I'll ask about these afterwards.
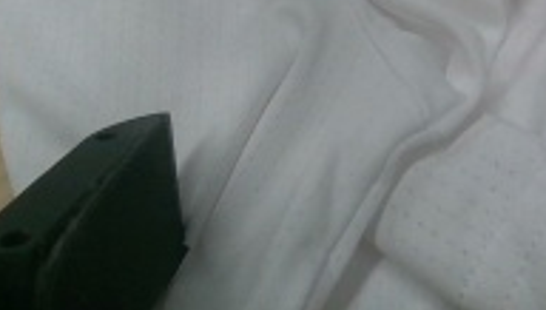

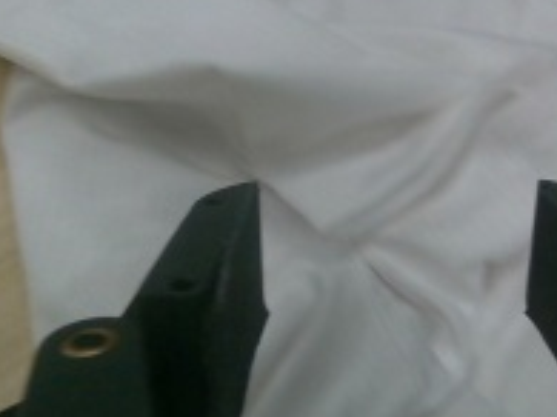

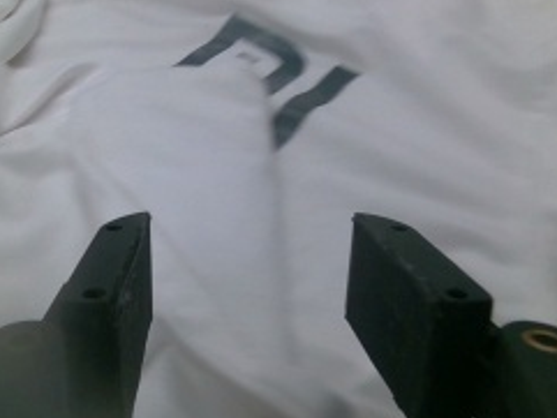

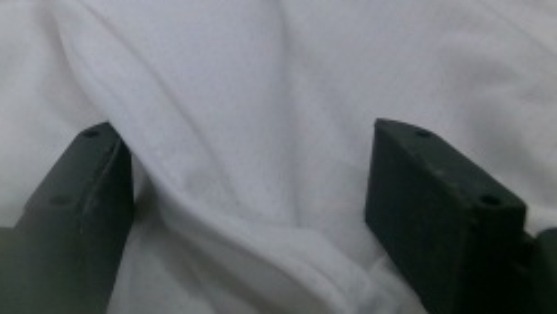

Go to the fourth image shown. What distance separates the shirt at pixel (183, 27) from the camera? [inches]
The shirt at pixel (183, 27) is at a depth of 3.9 in.
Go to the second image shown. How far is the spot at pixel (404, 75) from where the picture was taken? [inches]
From the lens, the spot at pixel (404, 75) is about 6.7 in away.
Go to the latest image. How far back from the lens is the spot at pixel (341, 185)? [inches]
The z-distance from the camera to the spot at pixel (341, 185) is 4.1 in.
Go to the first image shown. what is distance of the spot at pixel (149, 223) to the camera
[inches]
The scene depth at the spot at pixel (149, 223) is 3.4 in.
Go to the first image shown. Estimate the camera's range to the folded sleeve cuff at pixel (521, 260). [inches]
The folded sleeve cuff at pixel (521, 260) sits 3.7 in from the camera.
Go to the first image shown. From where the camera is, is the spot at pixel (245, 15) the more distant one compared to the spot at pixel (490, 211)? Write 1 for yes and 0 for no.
1
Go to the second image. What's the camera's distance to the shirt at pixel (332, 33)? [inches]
The range from the camera to the shirt at pixel (332, 33) is 7.0 in.
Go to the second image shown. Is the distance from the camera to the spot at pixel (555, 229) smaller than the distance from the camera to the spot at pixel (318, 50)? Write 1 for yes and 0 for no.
1
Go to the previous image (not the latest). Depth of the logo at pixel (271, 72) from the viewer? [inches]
The range from the camera to the logo at pixel (271, 72) is 8.0 in.
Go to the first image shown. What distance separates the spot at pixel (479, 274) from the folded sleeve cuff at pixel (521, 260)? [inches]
In the real scene, the spot at pixel (479, 274) and the folded sleeve cuff at pixel (521, 260) are separated by 0.3 in, point to point.
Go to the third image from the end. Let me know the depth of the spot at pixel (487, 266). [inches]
The camera sees the spot at pixel (487, 266) at a depth of 5.9 in.
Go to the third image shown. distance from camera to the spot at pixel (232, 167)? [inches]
The range from the camera to the spot at pixel (232, 167) is 6.8 in.
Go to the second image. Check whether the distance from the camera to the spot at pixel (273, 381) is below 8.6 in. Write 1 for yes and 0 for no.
1
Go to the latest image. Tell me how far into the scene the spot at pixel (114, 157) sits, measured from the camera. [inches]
The spot at pixel (114, 157) lies at roughly 3.1 in from the camera.
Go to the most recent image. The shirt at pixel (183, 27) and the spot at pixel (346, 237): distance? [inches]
A string stretched from the shirt at pixel (183, 27) to the spot at pixel (346, 237) would measure 2.1 in.
